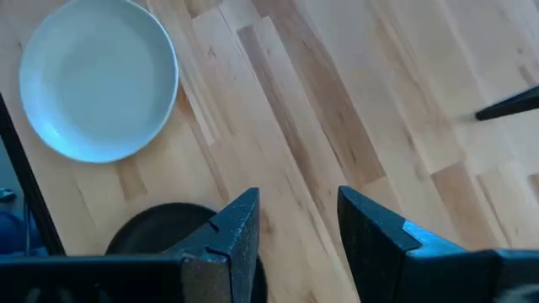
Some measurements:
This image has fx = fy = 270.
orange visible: No
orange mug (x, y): Not found
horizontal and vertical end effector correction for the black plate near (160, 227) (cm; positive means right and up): [-14.6, -14.1]
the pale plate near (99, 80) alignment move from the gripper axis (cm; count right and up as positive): [-23.1, 2.1]
